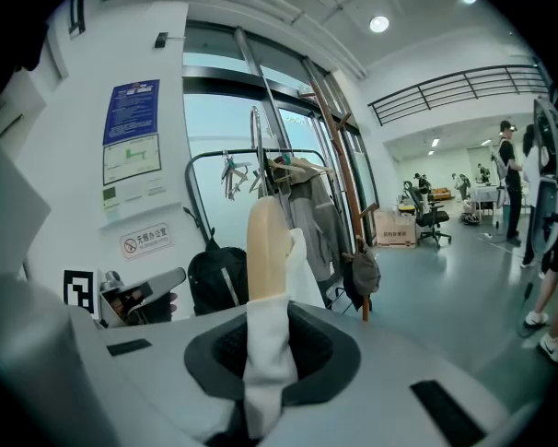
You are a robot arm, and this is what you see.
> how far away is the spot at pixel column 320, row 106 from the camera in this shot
About 52.2 centimetres.
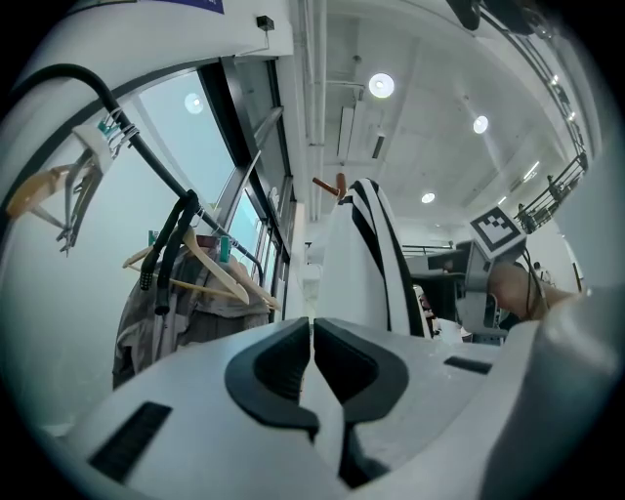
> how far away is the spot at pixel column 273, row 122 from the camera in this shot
About 169.9 centimetres.
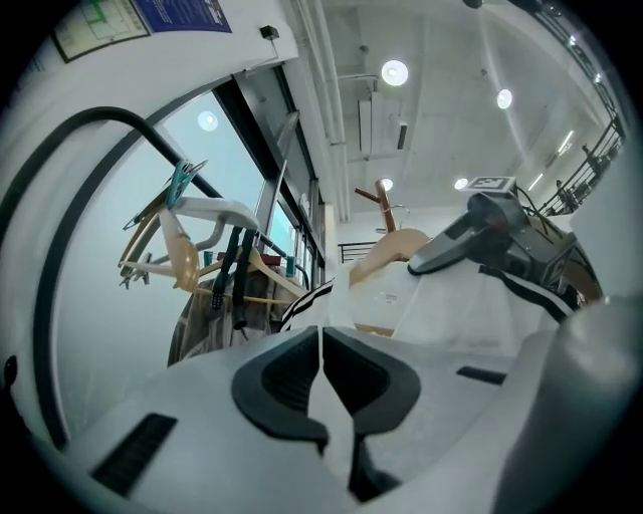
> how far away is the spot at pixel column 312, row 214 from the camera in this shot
About 327.2 centimetres.
